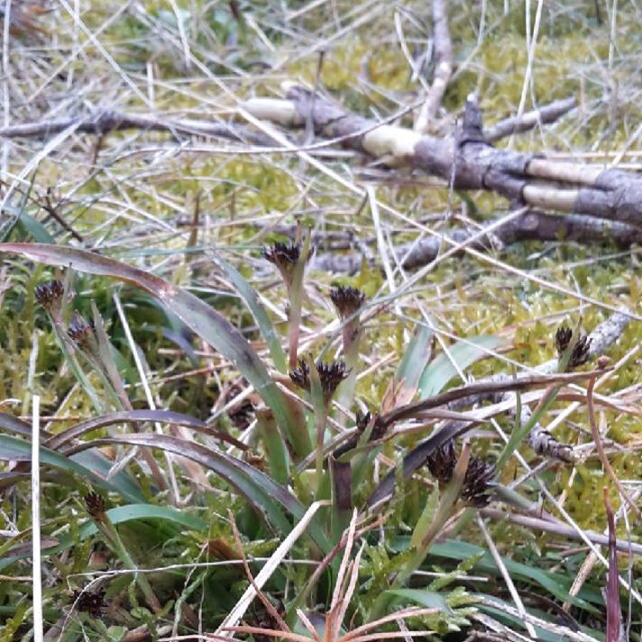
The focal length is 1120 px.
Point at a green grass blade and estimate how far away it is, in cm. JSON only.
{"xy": [235, 478], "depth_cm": 28.7}
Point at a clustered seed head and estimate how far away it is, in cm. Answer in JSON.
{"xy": [471, 479], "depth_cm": 26.3}
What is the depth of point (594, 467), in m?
0.346
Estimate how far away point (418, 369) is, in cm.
34.2
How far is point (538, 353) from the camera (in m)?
0.388
